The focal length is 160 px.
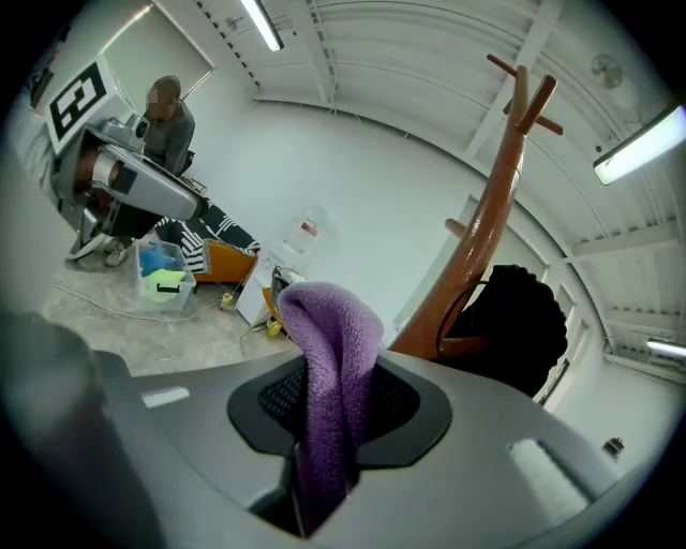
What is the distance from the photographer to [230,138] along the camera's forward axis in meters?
1.992

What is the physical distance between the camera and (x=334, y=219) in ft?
5.198

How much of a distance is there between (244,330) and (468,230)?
1631 millimetres

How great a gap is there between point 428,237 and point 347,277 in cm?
86.0

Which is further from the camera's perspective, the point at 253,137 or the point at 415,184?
the point at 253,137

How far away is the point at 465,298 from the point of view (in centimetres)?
11.1

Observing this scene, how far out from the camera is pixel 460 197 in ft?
4.578

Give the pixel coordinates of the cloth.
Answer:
[334, 354]

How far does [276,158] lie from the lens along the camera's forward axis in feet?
5.824

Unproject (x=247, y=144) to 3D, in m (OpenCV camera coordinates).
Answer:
(-1.490, -1.917, 1.897)

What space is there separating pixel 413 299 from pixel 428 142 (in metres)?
1.810

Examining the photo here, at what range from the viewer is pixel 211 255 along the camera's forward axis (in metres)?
1.157

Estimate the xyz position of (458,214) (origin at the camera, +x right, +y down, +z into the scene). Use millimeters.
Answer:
(1155, -543, 1391)

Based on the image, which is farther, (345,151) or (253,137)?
(253,137)

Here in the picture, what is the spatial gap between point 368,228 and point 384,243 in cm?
21.3

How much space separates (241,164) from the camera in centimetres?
187.0

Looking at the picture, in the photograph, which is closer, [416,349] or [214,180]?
[416,349]

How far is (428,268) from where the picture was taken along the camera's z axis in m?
1.404
